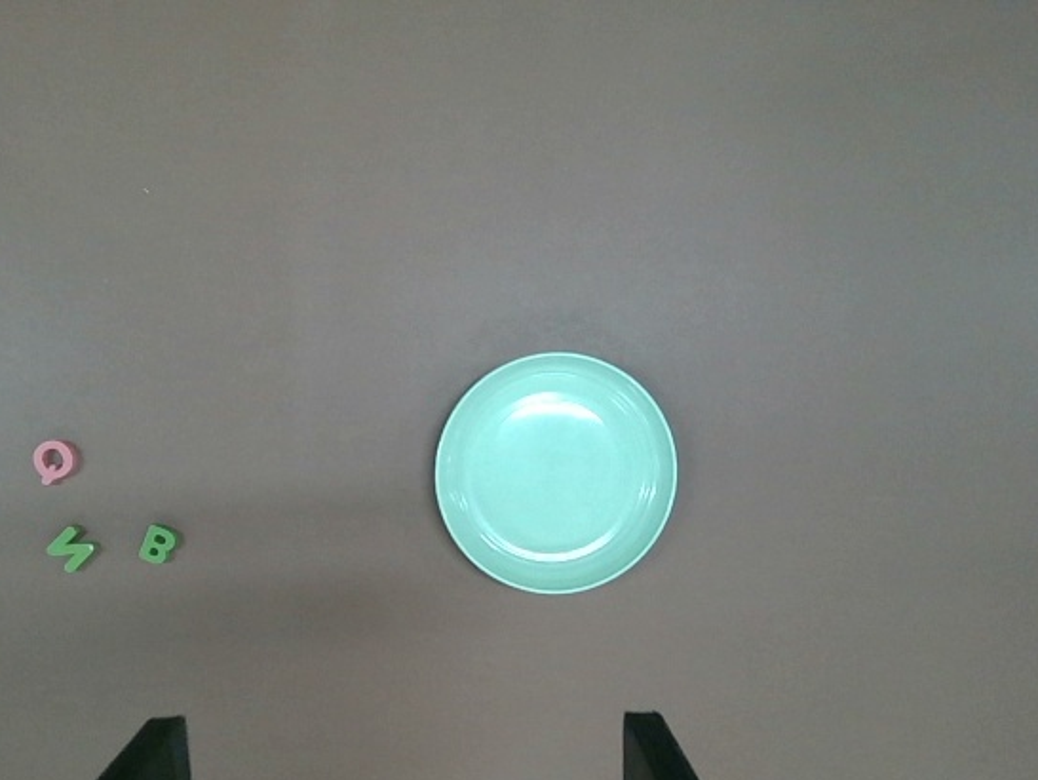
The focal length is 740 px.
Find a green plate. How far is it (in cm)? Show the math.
Position in the image: (556, 474)
Edge pixels: (434, 473), (677, 473)
Size in pixels = 677 - 434 = 243 px
Actual size ≈ 19.9 cm
Depth = focal length * actual size / size in pixels = 740 * 19.9 / 243 = 60.6 cm
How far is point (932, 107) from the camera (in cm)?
59.7
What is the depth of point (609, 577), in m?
0.608
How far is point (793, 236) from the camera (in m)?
0.605
